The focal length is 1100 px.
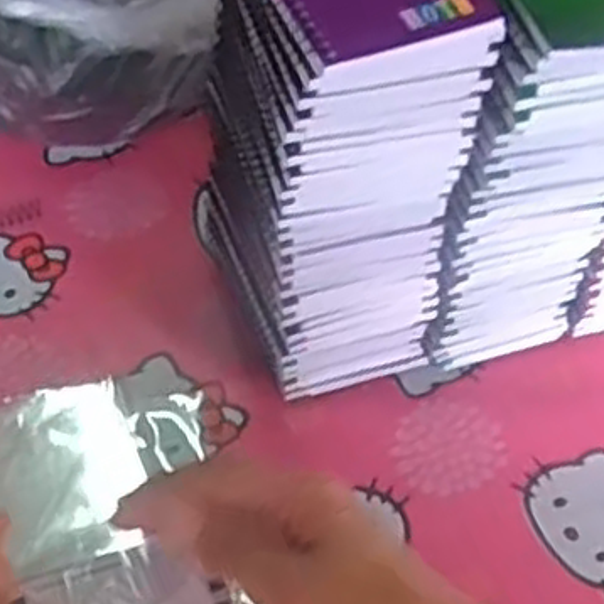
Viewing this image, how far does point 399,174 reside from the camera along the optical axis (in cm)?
52.1

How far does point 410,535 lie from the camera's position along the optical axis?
62.8 centimetres

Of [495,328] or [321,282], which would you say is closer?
[321,282]

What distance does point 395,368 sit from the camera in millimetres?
673

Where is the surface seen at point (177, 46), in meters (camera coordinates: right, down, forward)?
(-0.081, -0.166, 0.724)

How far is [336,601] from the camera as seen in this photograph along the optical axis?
1.338 ft

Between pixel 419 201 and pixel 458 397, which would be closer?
pixel 419 201

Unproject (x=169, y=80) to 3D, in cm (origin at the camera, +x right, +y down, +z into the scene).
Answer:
(-8.9, -14.9, 74.5)

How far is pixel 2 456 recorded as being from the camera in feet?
2.045

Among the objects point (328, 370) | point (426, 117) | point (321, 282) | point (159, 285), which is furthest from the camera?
point (159, 285)

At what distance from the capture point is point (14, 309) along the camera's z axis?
698mm

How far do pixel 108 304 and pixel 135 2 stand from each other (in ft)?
0.614

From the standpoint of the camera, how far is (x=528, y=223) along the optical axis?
577 mm

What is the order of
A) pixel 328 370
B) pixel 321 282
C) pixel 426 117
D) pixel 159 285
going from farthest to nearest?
1. pixel 159 285
2. pixel 328 370
3. pixel 321 282
4. pixel 426 117

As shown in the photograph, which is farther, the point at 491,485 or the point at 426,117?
the point at 491,485

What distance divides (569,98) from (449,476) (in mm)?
252

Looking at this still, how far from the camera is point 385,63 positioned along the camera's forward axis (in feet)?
1.505

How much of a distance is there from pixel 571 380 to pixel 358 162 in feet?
0.851

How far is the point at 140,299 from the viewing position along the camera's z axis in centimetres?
70.8

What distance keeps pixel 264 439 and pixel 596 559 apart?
20.1cm

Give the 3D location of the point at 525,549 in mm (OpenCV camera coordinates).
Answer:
(127, 141, 624)

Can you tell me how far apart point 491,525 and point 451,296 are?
135mm

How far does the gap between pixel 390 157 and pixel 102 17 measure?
0.253m
